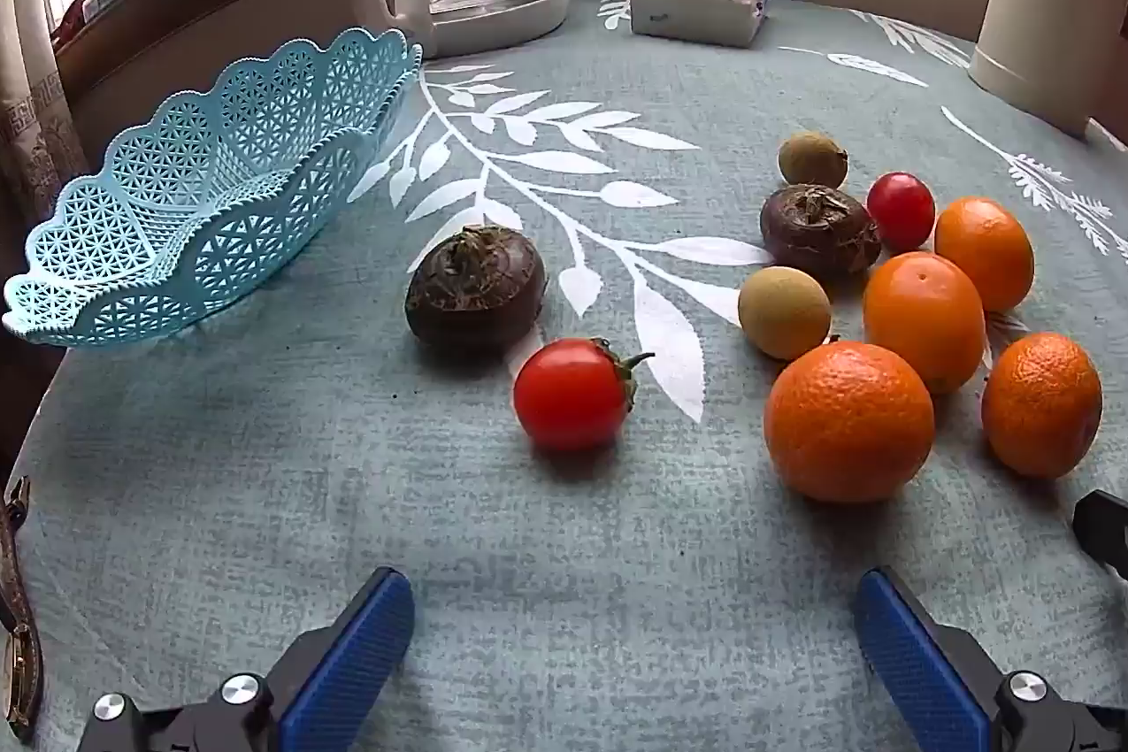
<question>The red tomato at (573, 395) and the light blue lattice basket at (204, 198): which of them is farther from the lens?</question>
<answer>The light blue lattice basket is deeper.</answer>
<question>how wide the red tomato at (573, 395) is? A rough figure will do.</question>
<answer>I'd say 27 mm.</answer>
